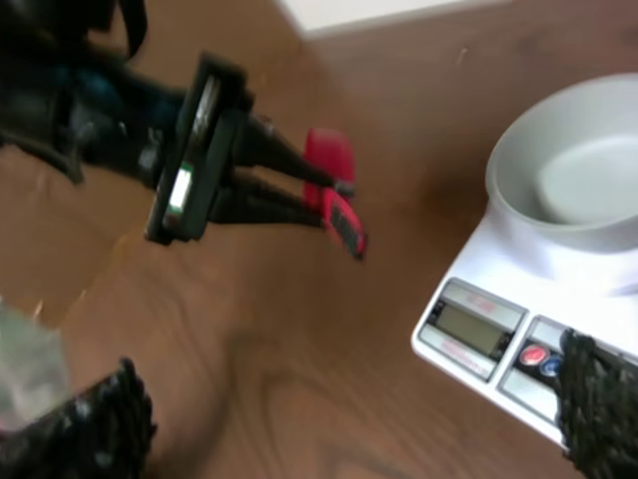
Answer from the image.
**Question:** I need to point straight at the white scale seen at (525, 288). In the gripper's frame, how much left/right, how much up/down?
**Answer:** To line the gripper up with the white scale seen at (525, 288) in its own frame, it should move 5.0 in right and 3.2 in down.

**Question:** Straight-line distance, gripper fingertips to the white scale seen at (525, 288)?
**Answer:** Around 9.3 in to the white scale seen at (525, 288).

